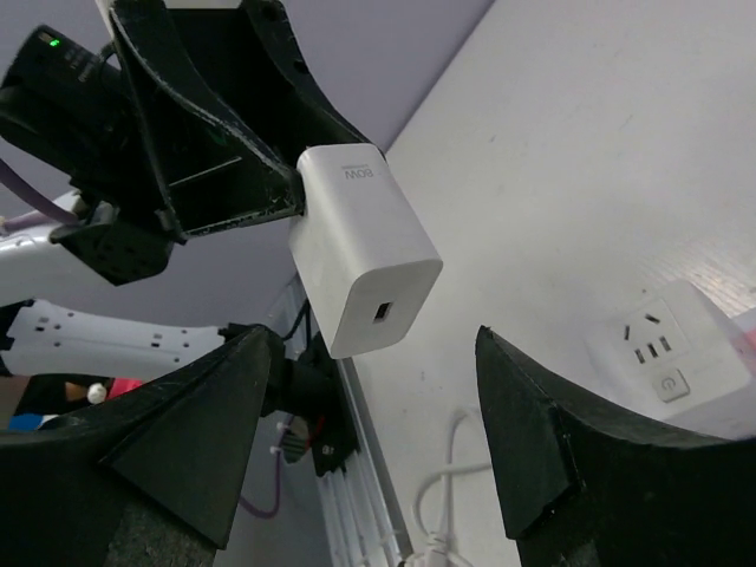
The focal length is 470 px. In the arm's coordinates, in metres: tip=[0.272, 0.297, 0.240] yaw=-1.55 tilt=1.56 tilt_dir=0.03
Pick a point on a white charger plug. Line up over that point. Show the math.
White charger plug: at (369, 262)
Going straight down, the gripper lands at: (370, 338)
Gap right in the image ≈ 0.020 m
Gap up in the image ≈ 0.009 m
Image right, in the arm's axes = (cos(yaw), sin(yaw)) = (cos(-1.55), sin(-1.55)) = (0.021, -1.000)
Image up, in the arm's axes = (-sin(yaw), cos(yaw)) = (1.000, 0.021)
Move = gap right × image right + gap up × image up = 0.020 × (0.021, -1.000) + 0.009 × (1.000, 0.021) = (0.009, -0.020) m
Target = tip + move = (0.272, 0.297) + (0.009, -0.020) = (0.281, 0.277) m
Distance to move = √(0.009² + (-0.020)²) = 0.022 m
Lined up already (within 0.02 m)? 0.022 ≥ 0.02, so no
